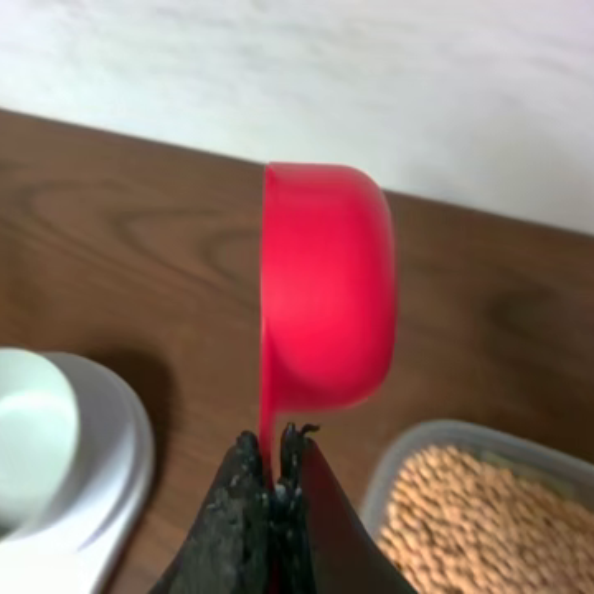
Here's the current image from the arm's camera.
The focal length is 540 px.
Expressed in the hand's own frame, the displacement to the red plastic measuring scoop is 0.013 m to the right, 0.031 m up and 0.015 m forward.
